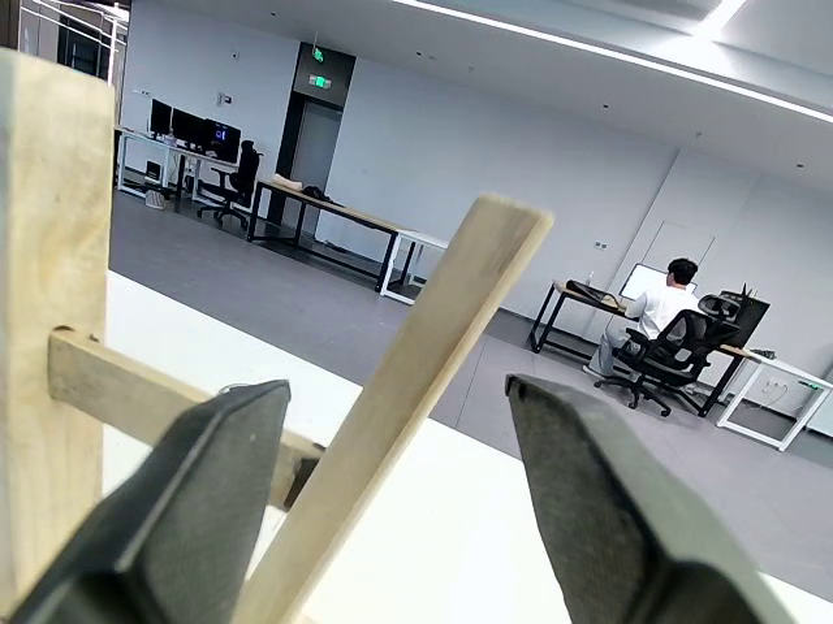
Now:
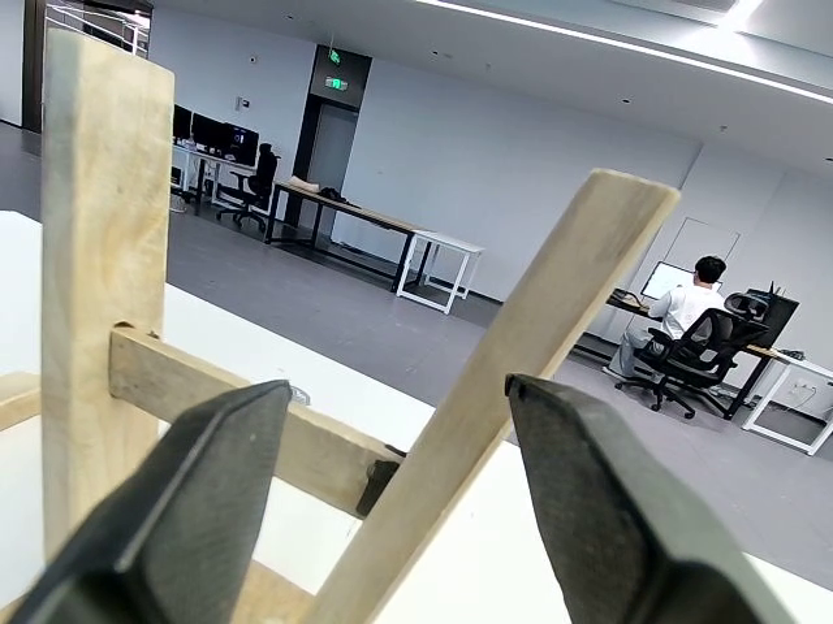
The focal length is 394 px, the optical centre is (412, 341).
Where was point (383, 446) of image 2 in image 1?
[310, 445]
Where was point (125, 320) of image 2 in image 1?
[65, 324]
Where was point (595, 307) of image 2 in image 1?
[483, 316]
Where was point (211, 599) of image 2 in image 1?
on the gripper
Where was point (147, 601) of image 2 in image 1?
on the gripper
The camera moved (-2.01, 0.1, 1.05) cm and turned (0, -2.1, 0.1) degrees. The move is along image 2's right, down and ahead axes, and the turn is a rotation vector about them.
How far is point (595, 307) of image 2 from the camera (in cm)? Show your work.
Match in image 1: (483, 316)
Lens distortion: small
With the camera's turn undone = (483, 316) rotated by (0, 2.1, -0.1) degrees = (498, 316)
Parallax in x = 498 − 595 = -97 px
Pixels from centre = 498 − 412 = 86 px
Depth = (focal length × move right − pixels from centre × move ahead) ÷ parallax = (394 × (-2.01) − 86 × 1.05) ÷ (-97) = (-791.94 − 90.3) ÷ (-97) = -882.24 ÷ (-97) = 9.1 cm
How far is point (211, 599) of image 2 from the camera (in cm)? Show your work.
Match in image 1: it moves with the camera, so can't triangulate
Depth ≈ 6.5 cm
